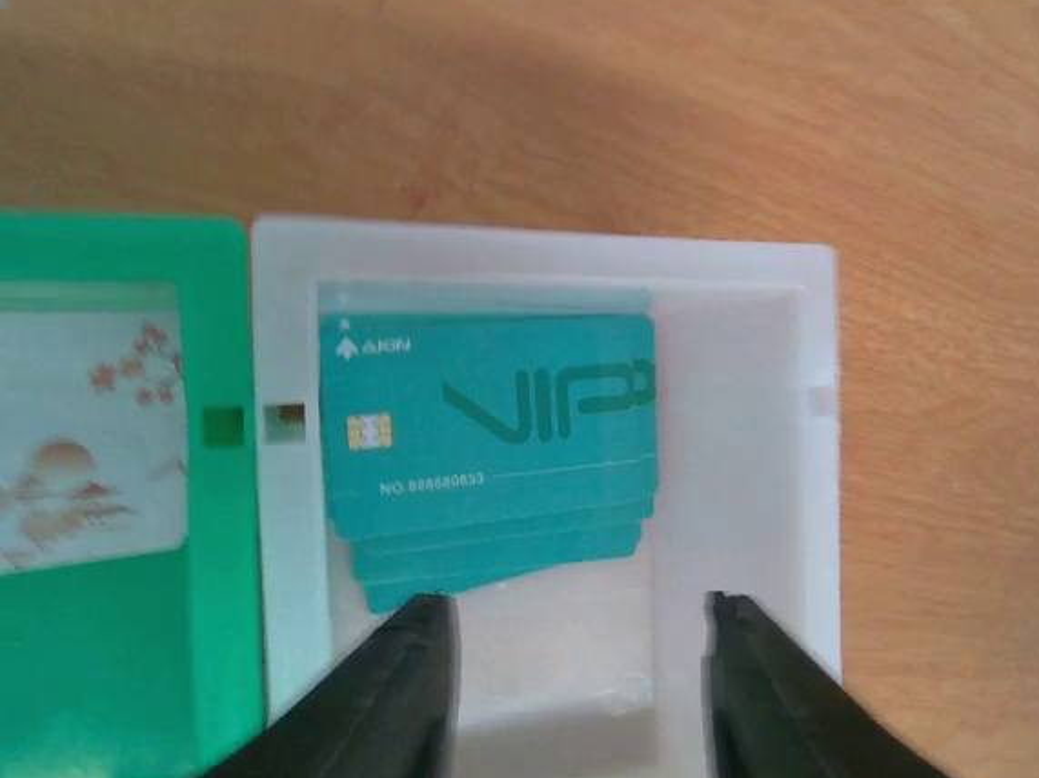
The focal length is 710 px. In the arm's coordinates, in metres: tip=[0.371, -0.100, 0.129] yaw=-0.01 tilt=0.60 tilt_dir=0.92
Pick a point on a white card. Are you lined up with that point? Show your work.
White card: pixel (91, 379)
Where the gripper would land if lowered vertically: (438, 511)
Gap right in the image ≈ -0.081 m
Gap up in the image ≈ 0.034 m
Image right, in the arm's axes = (cos(yaw), sin(yaw)) = (cos(-0.01), sin(-0.01)) = (1.000, -0.010)
Image up, in the arm's axes = (-sin(yaw), cos(yaw)) = (0.010, 1.000)
Move = gap right × image right + gap up × image up = -0.081 × (1.000, -0.010) + 0.034 × (0.010, 1.000) = (-0.081, 0.035) m
Goal = tip + move = (0.371, -0.100) + (-0.081, 0.035) = (0.290, -0.065) m
Distance to move = √((-0.081)² + 0.035²) = 0.088 m
Lined up (within 0.02 m)? 0.088 ≥ 0.02, so no
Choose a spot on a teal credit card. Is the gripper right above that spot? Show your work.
Teal credit card: pixel (459, 422)
Where the gripper would land if lowered vertically: (438, 511)
Gap right in the image ≈ 0.005 m
Gap up in the image ≈ 0.024 m
Image right, in the arm's axes = (cos(yaw), sin(yaw)) = (cos(-0.01), sin(-0.01)) = (1.000, -0.010)
Image up, in the arm's axes = (-sin(yaw), cos(yaw)) = (0.010, 1.000)
Move = gap right × image right + gap up × image up = 0.005 × (1.000, -0.010) + 0.024 × (0.010, 1.000) = (0.005, 0.024) m
Goal = tip + move = (0.371, -0.100) + (0.005, 0.024) = (0.376, -0.076) m
Distance to move = √(0.005² + 0.024²) = 0.025 m
Lined up (within 0.02 m)? 0.025 ≥ 0.02, so no
